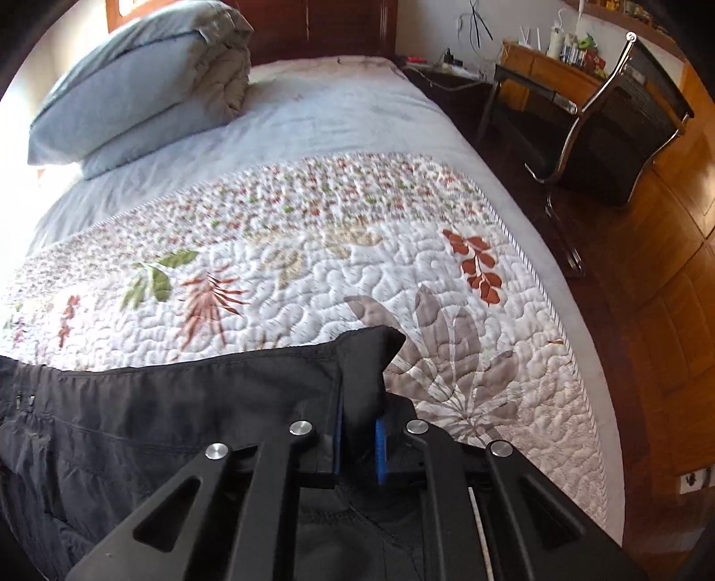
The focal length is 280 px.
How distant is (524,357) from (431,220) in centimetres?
18.5

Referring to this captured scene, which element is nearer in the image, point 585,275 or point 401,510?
point 401,510

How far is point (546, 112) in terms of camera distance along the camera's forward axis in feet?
2.742

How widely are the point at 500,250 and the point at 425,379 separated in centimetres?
18.3

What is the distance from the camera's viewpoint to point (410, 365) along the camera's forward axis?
0.214 meters

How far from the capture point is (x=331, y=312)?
0.241 meters

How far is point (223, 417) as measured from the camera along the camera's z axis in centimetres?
16.0

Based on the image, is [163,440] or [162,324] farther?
[162,324]

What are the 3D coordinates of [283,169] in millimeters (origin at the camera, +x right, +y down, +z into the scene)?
(-112, -205, 369)

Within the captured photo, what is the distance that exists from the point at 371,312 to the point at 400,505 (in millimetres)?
158

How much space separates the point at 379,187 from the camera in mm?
336

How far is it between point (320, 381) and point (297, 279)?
124 millimetres

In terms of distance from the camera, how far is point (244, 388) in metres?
0.166

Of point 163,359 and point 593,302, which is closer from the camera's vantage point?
point 163,359

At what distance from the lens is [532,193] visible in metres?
1.108

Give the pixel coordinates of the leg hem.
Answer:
[367,358]

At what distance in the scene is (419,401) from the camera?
0.648 feet

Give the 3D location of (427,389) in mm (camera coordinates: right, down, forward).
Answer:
(55, 66, 203)
